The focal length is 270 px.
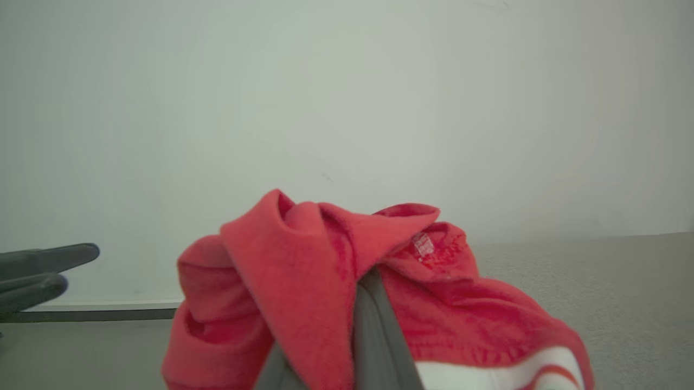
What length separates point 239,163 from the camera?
651 mm

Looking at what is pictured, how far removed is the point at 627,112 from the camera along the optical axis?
68.7 cm

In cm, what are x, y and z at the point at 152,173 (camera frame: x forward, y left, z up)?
(63.6, 47.3, 10.6)

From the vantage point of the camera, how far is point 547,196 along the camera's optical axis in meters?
0.764

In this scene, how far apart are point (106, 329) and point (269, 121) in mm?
777

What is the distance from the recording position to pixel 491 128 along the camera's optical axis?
2.216ft

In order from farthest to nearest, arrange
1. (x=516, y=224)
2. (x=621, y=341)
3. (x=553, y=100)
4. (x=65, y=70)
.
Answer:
(x=516, y=224) > (x=553, y=100) > (x=65, y=70) > (x=621, y=341)

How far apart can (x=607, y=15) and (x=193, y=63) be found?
98.4 centimetres

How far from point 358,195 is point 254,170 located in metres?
0.274

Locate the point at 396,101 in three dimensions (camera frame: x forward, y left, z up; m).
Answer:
(0.633, -0.122, 0.278)

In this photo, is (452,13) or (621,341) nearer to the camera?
(621,341)

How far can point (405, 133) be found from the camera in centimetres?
66.4

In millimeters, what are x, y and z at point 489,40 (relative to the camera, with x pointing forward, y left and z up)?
(598, -335, 410)

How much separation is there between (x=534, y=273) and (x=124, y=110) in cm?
87.1

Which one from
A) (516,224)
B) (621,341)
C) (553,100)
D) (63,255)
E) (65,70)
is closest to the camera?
(63,255)

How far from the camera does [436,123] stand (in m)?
0.661

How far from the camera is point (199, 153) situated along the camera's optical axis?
2.073 feet

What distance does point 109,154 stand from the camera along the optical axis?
60.9 cm

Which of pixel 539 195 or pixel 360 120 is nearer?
pixel 360 120

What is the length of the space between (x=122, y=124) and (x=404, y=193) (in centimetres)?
70.4

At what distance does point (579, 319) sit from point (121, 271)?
39.35 inches

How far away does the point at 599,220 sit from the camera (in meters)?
0.815

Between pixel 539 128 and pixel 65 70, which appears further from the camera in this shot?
pixel 539 128
